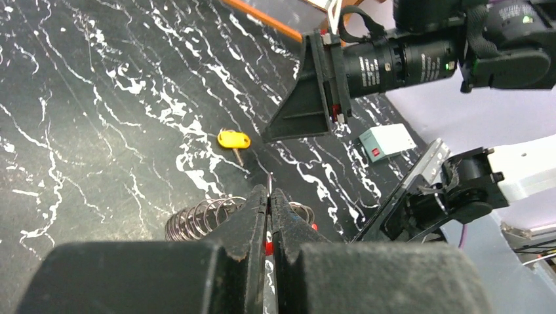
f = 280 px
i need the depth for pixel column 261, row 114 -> Approx. 0.422 meters
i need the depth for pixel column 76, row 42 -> Approx. 0.324 meters
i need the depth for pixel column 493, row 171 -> Approx. 0.380 meters
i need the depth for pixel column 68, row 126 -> Approx. 0.276 meters
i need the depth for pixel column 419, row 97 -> Approx. 0.681 meters
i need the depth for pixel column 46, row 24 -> Approx. 0.317 meters
